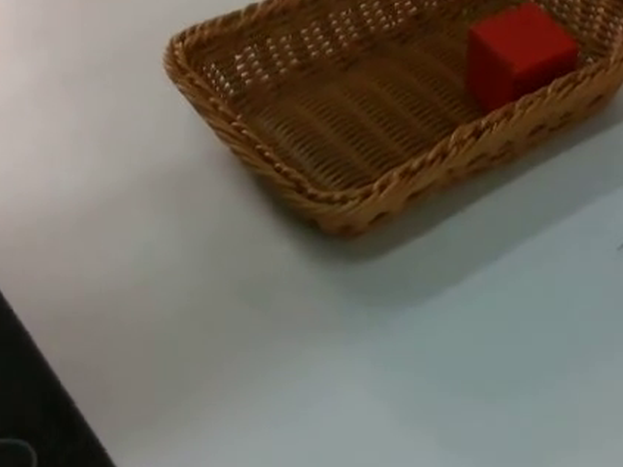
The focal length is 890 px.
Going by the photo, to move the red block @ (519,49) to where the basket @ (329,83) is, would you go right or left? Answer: left
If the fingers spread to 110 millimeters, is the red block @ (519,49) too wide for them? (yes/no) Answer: no
